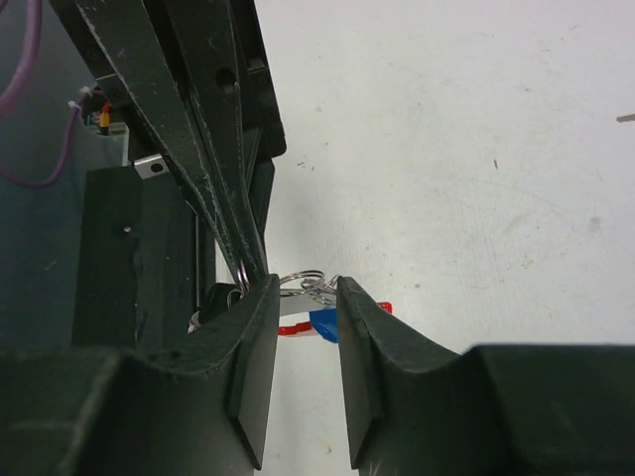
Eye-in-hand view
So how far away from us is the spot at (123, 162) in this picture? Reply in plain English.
The range from the camera to the spot at (123, 162) is 19.5 in.
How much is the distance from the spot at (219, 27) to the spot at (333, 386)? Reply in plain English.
The spot at (219, 27) and the spot at (333, 386) sit about 13.7 in from each other.
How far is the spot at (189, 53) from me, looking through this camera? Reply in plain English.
The spot at (189, 53) lies at roughly 5.6 in from the camera.
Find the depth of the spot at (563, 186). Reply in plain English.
From where the picture was taken, the spot at (563, 186) is about 18.3 in away.
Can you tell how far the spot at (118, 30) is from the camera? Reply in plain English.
The z-distance from the camera to the spot at (118, 30) is 5.3 in.
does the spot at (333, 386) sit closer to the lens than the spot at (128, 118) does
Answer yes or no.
No.
